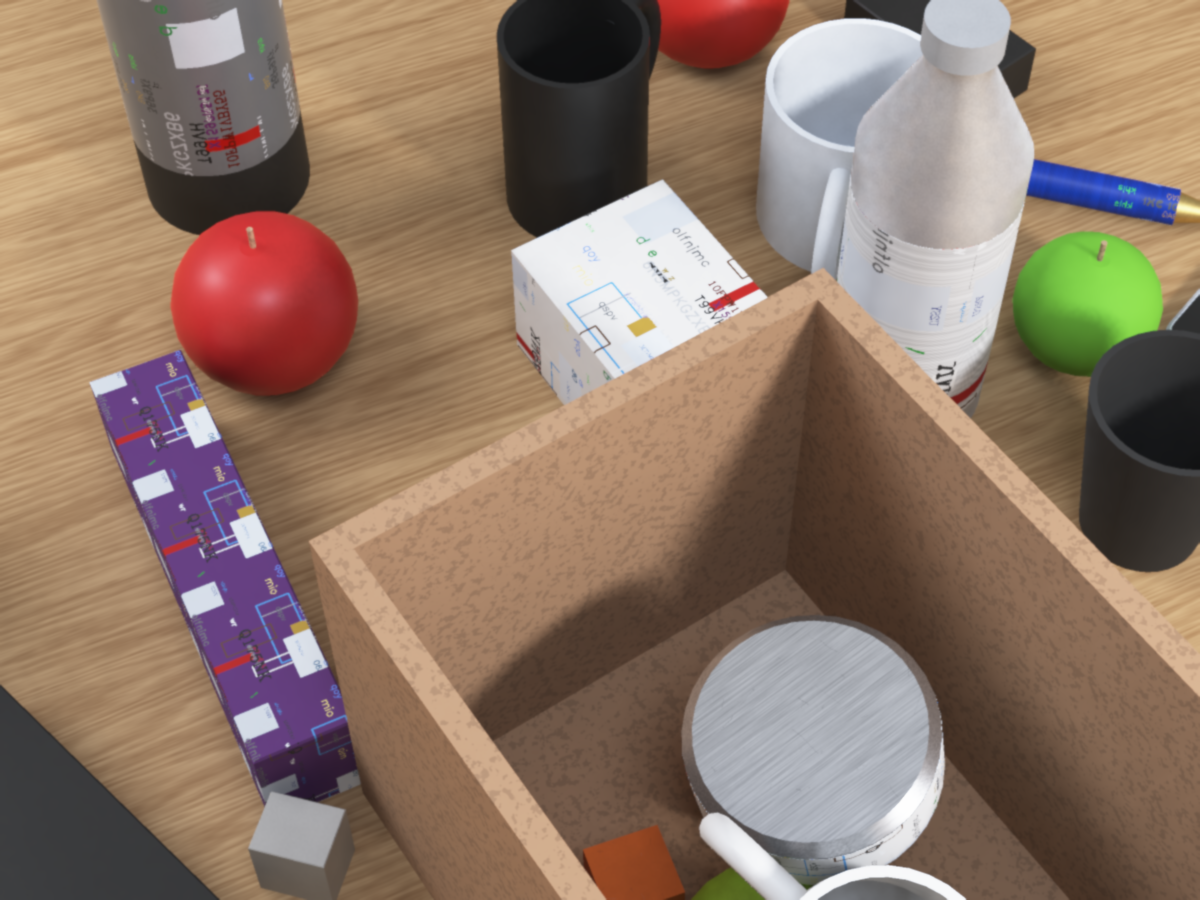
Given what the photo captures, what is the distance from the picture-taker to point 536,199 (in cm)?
92.6

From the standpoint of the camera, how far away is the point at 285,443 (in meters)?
0.880

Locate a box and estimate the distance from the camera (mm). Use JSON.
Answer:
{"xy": [228, 582], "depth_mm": 782}

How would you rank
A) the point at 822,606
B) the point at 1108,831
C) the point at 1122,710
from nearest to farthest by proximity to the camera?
the point at 1122,710
the point at 1108,831
the point at 822,606

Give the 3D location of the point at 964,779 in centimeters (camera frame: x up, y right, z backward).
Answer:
(-12.3, 13.7, -78.1)

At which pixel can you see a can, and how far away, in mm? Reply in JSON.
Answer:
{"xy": [816, 744], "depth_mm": 675}

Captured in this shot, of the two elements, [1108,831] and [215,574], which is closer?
[1108,831]

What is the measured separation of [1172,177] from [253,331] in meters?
0.431

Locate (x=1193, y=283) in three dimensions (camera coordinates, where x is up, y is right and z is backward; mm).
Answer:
(74, 264, -929)

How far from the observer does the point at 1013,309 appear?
2.911 ft

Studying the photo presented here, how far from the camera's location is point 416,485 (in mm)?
658

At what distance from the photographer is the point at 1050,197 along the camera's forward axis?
3.119ft

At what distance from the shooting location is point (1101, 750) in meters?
0.679

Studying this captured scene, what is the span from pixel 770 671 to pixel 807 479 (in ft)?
0.360

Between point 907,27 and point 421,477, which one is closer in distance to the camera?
point 421,477

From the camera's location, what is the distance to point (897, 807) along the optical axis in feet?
2.165

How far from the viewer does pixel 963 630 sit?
724mm

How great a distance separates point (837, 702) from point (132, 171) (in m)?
0.468

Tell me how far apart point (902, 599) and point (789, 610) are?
79 mm
